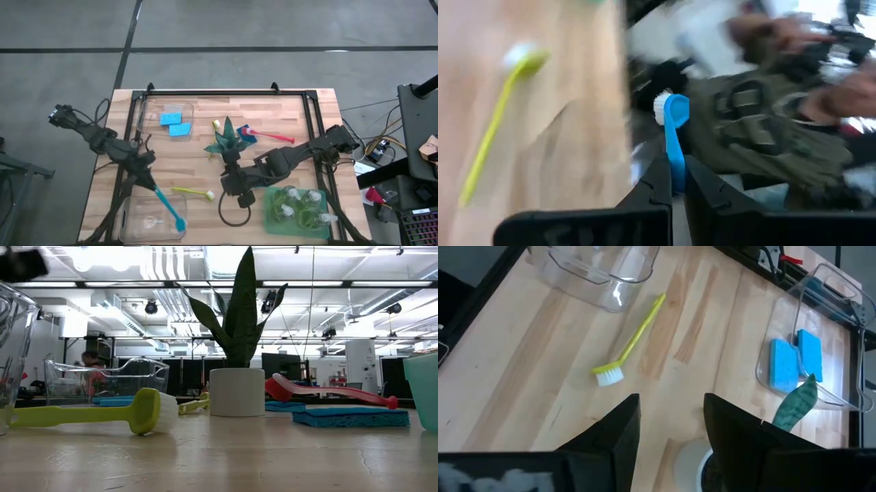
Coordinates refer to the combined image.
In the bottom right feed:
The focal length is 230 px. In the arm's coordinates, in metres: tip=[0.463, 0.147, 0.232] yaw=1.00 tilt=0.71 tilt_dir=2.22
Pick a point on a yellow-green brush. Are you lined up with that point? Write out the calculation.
Yellow-green brush: pixel (634, 341)
Where the gripper would land if lowered straight down: (617, 425)
Gap right in the picture ≈ 0.019 m
Gap up in the picture ≈ 0.128 m
Picture right, in the arm's axes = (cos(yaw), sin(yaw)) = (cos(1.00), sin(1.00)) = (0.540, 0.841)
Picture up, in the arm's axes = (-sin(yaw), cos(yaw)) = (-0.841, 0.540)
Move = gap right · picture right + gap up · picture up = 0.019 · (0.540, 0.841) + 0.128 · (-0.841, 0.540) = (-0.097, 0.085) m
Goal = tip + move = (0.463, 0.147) + (-0.097, 0.085) = (0.366, 0.232) m
Distance to move = √((-0.097)² + 0.085²) = 0.129 m
Lined up (within 0.02 m)? 0.129 ≥ 0.02, so no
